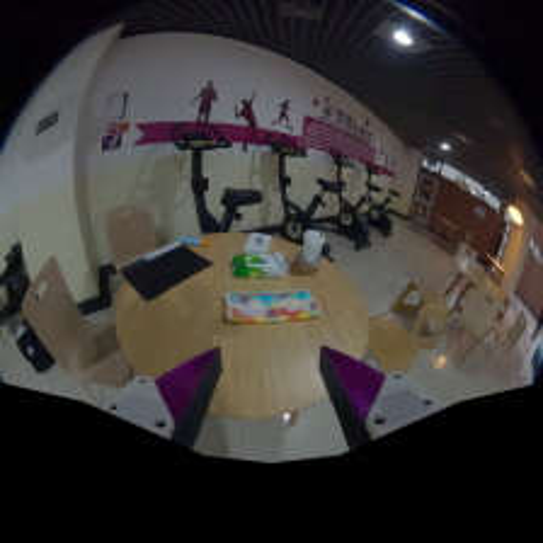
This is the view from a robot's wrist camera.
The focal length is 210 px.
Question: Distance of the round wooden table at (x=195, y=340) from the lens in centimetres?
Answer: 50.9

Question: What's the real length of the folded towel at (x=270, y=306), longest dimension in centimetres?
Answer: 28.4

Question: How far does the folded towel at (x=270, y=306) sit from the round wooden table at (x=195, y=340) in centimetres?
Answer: 25.0

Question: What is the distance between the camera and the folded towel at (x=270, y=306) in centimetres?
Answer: 64.7

